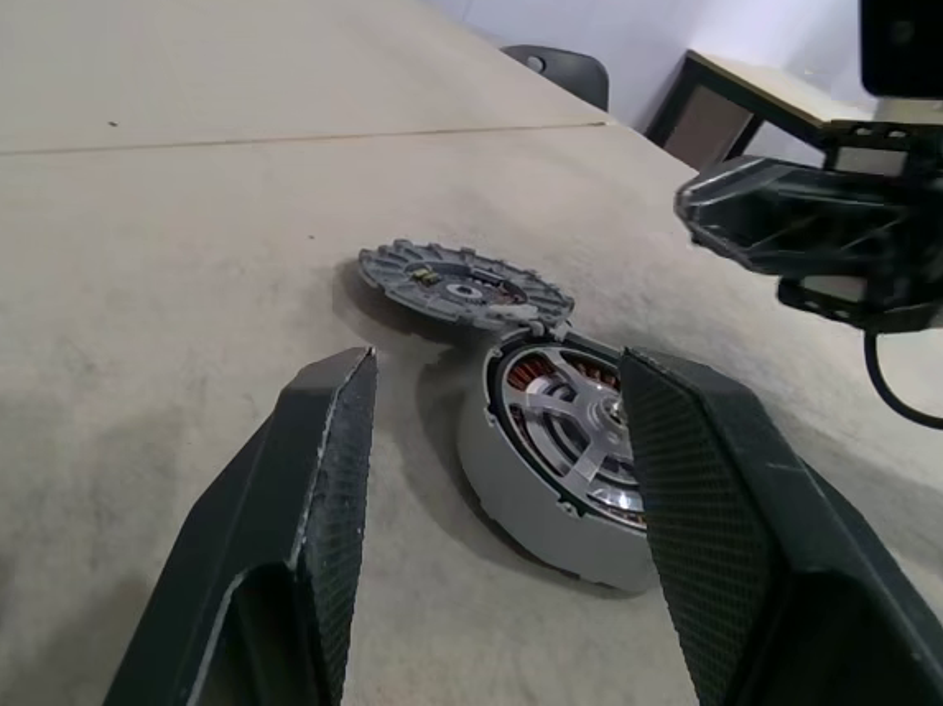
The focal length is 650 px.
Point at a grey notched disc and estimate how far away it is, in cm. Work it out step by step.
Position in the image: (466, 287)
Edges: (359, 264), (572, 308)
Size in pixels = √((572 - 359)² + (308 - 264)²) = 217 px
Physical size ≈ 8.6 cm
Depth = focal length · physical size / size in pixels = 650 · 8.6 / 217 = 25.8 cm
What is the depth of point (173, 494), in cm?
15.8
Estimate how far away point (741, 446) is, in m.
0.07
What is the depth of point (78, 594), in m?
0.13
